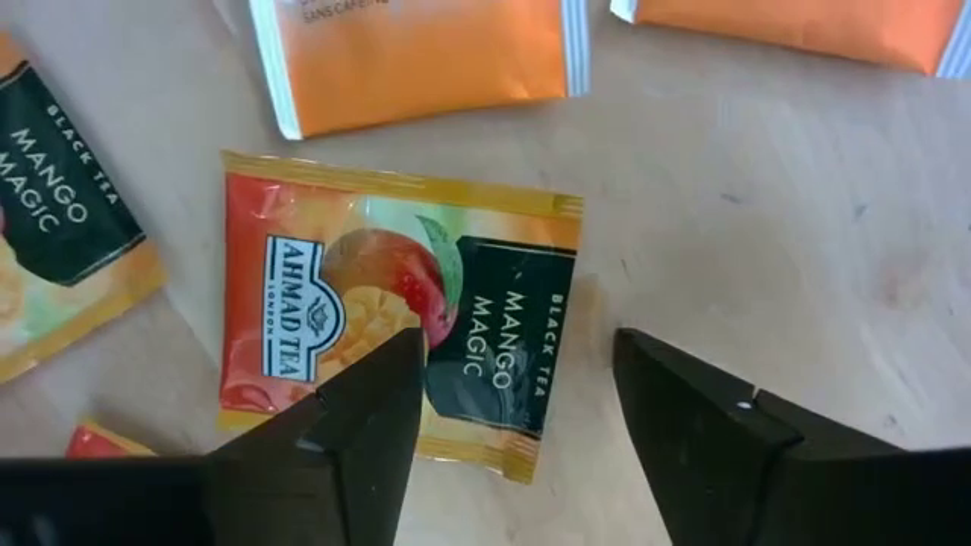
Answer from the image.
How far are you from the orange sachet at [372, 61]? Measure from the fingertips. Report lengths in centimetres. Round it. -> The fingertips are 7 cm from the orange sachet at [372, 61].
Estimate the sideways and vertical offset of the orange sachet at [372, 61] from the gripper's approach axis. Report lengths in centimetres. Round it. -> The in-plane displacement from the gripper axis to the orange sachet at [372, 61] amounts to 3 cm to the left and 6 cm up.
